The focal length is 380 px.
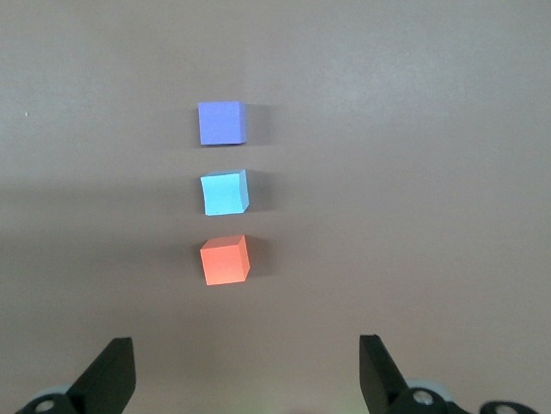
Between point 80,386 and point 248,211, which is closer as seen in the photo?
point 80,386

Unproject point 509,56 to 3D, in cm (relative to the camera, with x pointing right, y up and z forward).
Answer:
(33.9, 21.7, 54.8)

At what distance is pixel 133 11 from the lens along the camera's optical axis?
575 millimetres

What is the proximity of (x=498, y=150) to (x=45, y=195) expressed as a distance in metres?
0.747

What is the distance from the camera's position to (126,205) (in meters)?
0.651

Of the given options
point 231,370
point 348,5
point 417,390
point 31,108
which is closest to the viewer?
point 417,390

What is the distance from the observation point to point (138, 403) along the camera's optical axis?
74.7 centimetres

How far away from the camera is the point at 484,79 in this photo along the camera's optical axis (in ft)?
1.831

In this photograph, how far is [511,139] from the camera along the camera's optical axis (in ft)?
1.884

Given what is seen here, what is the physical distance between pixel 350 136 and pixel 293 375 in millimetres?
441

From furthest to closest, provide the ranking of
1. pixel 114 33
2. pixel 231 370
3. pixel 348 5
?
pixel 231 370
pixel 114 33
pixel 348 5

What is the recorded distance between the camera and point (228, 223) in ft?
2.110

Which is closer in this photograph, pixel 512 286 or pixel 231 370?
pixel 512 286

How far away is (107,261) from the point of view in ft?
2.227

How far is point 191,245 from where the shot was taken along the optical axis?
0.658 metres

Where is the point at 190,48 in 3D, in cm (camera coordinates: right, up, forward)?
(-13.1, 24.4, 58.1)

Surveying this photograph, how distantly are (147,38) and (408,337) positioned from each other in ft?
2.138

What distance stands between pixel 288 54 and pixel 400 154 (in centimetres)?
22.8

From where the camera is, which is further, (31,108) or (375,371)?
(31,108)

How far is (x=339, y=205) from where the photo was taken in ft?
2.035

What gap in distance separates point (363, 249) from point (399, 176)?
0.429 ft

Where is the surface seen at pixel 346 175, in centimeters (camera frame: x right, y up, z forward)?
(11.3, 5.0, 60.8)

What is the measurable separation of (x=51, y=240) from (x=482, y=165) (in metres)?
0.734
